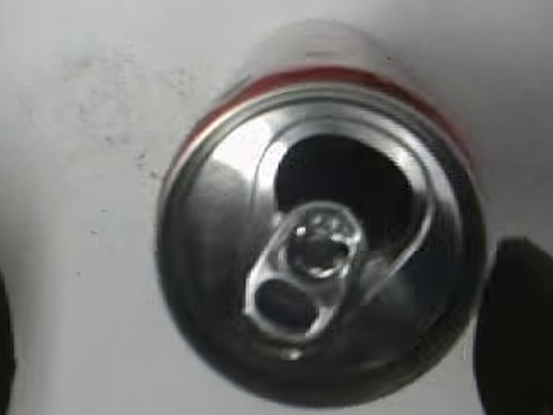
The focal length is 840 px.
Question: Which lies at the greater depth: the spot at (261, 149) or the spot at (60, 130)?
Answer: the spot at (60, 130)

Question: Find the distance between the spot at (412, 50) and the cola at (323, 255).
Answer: 149 millimeters

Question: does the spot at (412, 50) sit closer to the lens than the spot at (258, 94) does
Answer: no

